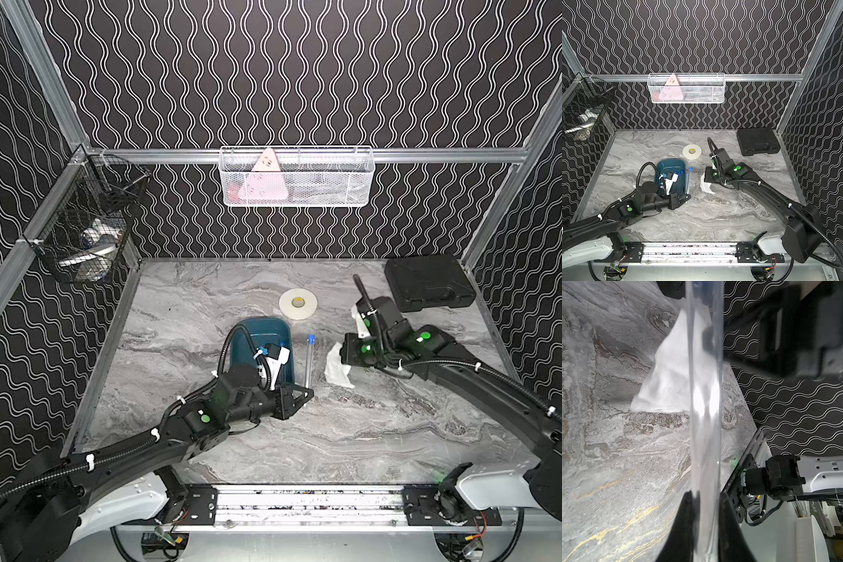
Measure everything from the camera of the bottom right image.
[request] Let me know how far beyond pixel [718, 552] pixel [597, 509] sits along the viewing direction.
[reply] 12.2cm
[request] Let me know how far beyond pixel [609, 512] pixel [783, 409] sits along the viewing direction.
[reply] 41.5cm
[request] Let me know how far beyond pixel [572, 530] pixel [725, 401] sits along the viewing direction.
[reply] 33.6cm
